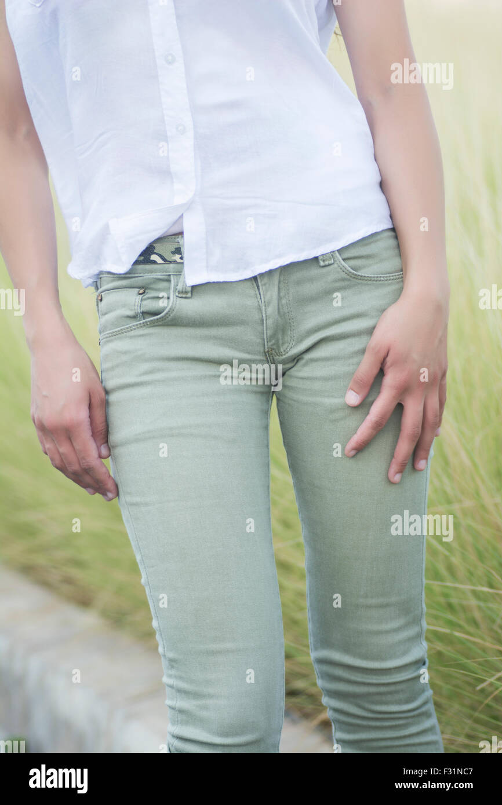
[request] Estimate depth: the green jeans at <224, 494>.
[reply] 100.0cm, roughly.
